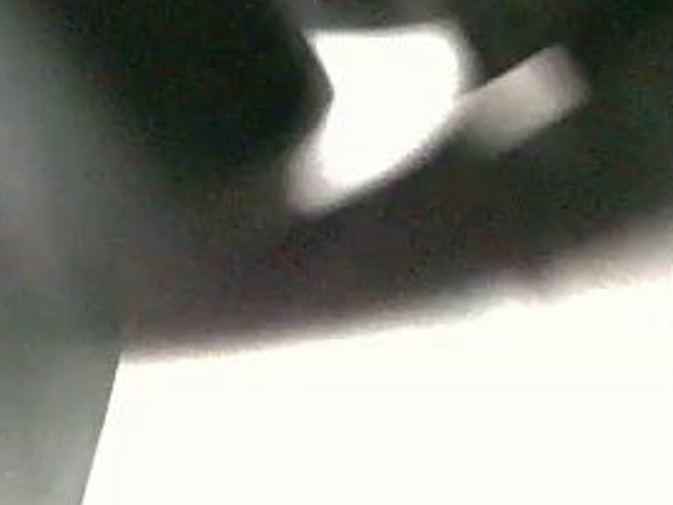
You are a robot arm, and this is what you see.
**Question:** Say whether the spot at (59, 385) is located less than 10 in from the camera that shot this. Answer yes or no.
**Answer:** yes

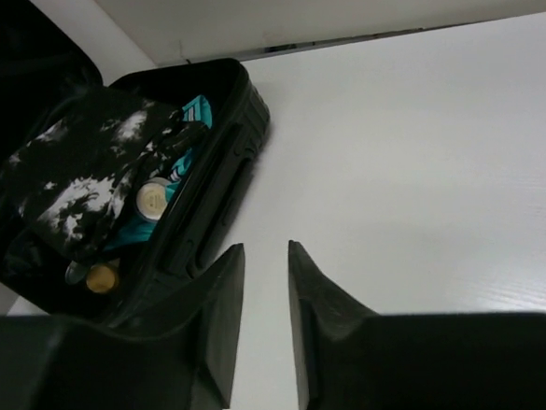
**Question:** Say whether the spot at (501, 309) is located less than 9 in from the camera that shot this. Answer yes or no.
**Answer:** no

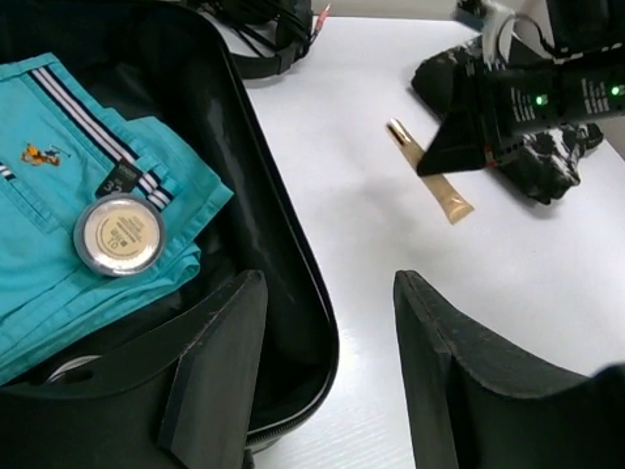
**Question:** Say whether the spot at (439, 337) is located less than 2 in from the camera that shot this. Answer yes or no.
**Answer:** no

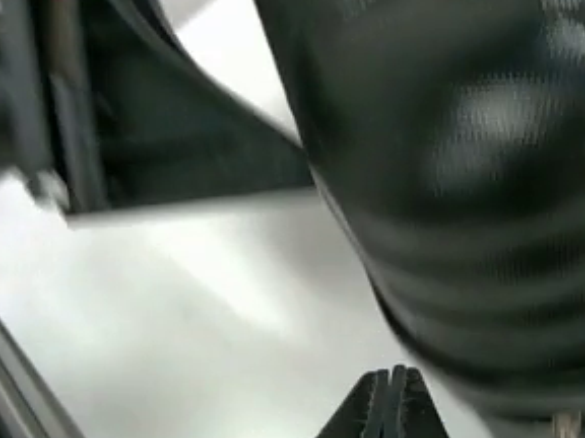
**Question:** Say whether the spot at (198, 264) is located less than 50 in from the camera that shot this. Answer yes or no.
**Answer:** yes

